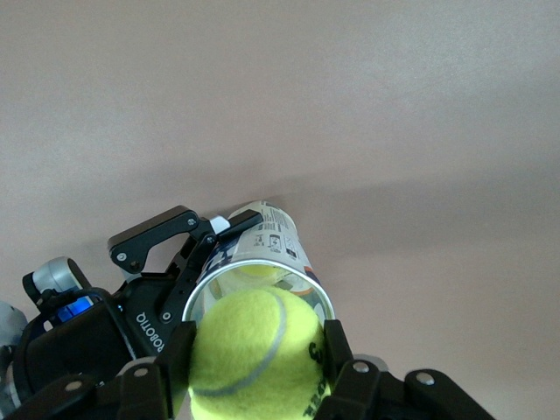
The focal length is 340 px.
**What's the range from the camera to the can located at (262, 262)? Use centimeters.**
16.7 centimeters

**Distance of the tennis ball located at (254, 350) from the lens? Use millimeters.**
123 millimeters

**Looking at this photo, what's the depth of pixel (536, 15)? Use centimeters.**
30.9 centimeters

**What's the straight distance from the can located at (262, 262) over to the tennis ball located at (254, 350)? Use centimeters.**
5.1 centimeters

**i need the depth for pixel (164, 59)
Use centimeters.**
33.3 centimeters

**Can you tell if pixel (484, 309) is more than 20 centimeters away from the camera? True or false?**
true

